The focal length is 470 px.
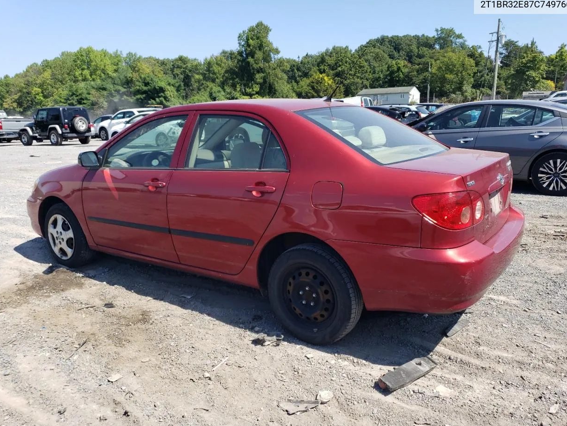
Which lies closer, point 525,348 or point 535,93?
point 525,348

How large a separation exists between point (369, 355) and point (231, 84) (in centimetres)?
6404

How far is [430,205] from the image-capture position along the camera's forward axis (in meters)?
2.74

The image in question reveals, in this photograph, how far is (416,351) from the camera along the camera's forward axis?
3232mm

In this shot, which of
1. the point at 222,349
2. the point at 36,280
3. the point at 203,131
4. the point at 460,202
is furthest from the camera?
the point at 36,280

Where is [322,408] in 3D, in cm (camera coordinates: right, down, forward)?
(22, 112, 267)

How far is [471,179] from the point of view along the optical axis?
113 inches

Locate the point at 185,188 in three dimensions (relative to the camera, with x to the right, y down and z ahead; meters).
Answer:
(-0.80, -0.20, 3.80)

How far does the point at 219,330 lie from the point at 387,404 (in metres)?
1.47

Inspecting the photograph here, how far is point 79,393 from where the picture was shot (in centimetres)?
291

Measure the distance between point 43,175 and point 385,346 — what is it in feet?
13.7

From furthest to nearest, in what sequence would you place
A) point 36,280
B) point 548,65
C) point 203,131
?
point 548,65 → point 36,280 → point 203,131

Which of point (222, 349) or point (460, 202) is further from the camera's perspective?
point (222, 349)

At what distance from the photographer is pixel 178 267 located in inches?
161

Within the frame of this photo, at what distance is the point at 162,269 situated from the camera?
500 cm

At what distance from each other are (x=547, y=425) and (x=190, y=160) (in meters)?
3.04

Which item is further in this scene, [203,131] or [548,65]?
[548,65]

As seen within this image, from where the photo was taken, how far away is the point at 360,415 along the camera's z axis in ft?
8.51

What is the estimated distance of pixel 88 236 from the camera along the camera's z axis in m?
4.80

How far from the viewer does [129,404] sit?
2785mm

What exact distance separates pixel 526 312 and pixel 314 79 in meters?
79.6

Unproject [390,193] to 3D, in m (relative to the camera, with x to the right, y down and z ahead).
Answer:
(0.65, -0.12, 2.84)

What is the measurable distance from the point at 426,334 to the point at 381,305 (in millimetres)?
679
